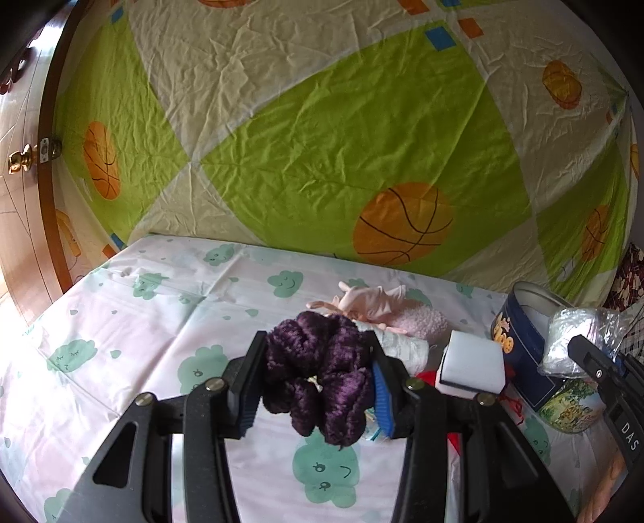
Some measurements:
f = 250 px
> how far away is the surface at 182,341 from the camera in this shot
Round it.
20 centimetres
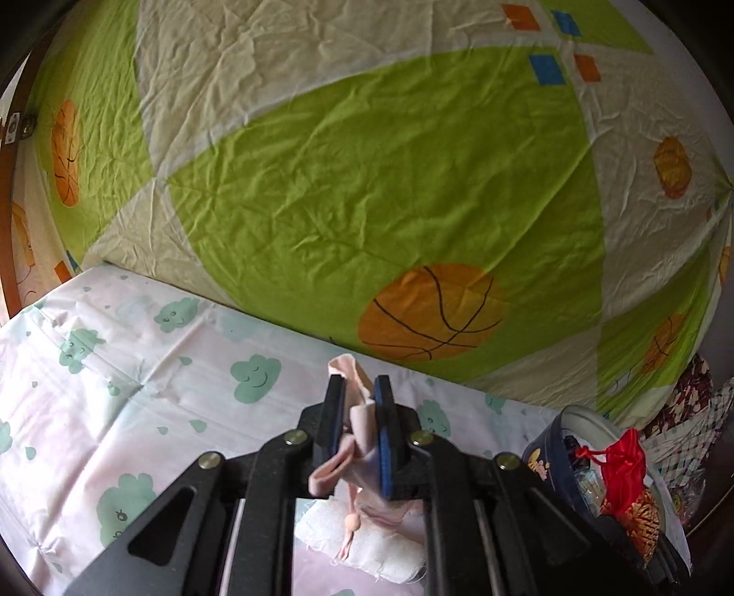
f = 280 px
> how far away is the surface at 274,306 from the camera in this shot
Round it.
29 centimetres
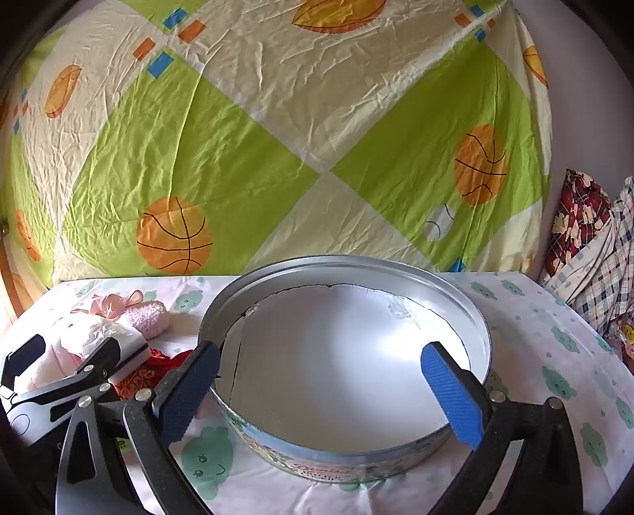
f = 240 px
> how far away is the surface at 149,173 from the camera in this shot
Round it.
28 centimetres
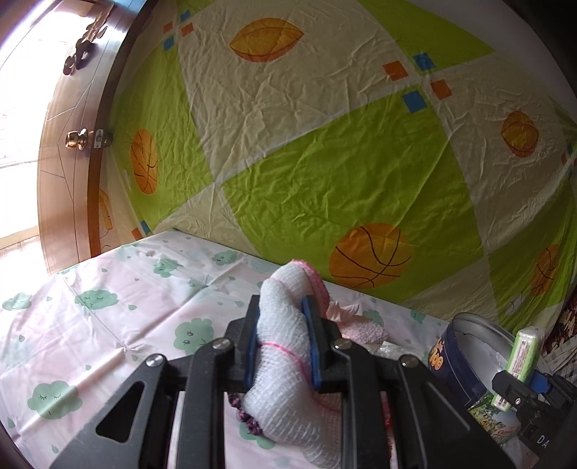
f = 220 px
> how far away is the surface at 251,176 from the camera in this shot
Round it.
38 centimetres
